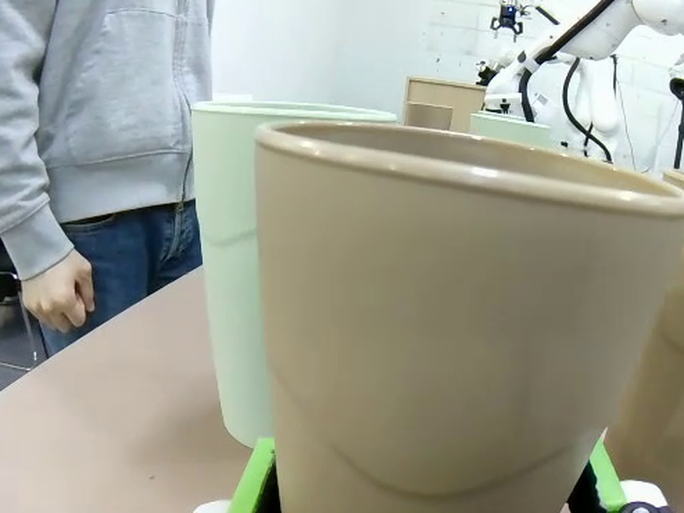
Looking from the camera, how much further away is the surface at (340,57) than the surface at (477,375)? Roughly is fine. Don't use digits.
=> Three hundred forty-nine centimetres.
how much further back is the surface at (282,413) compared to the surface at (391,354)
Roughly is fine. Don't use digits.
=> Two centimetres.
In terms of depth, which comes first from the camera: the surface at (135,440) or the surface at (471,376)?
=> The surface at (471,376).
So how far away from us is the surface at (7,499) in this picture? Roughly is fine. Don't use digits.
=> Seventeen centimetres.
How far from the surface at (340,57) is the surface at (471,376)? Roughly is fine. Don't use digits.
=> Three hundred eighty centimetres.
